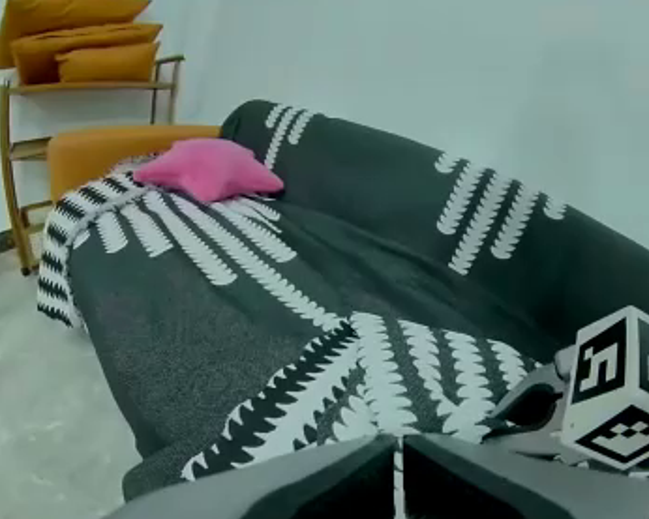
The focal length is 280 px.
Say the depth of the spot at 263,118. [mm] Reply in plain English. The camera's distance to the spot at 263,118 comes out to 885 mm.
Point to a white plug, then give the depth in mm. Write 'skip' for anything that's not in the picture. skip
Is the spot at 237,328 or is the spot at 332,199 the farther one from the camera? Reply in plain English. Of the two, the spot at 237,328 and the spot at 332,199, the farther is the spot at 332,199.
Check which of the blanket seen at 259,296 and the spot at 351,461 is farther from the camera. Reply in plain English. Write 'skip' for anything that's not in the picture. Between the blanket seen at 259,296 and the spot at 351,461, the object deeper in the scene is the blanket seen at 259,296.
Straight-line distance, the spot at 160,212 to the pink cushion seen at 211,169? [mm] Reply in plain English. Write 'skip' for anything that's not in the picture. A straight line from the spot at 160,212 to the pink cushion seen at 211,169 would be 163 mm long.
